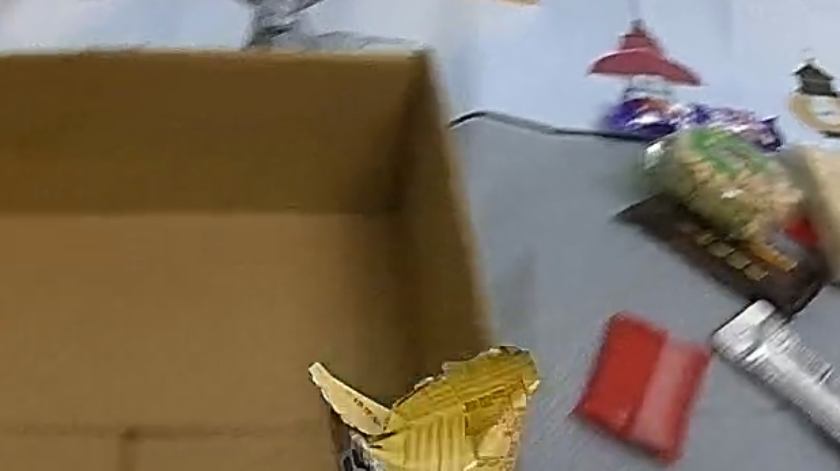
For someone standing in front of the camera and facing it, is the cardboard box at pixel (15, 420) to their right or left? right
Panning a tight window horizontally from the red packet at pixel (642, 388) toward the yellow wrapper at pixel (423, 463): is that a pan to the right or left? left
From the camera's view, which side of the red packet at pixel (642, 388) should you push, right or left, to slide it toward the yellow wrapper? right
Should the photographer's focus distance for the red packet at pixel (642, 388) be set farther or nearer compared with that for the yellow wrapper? farther
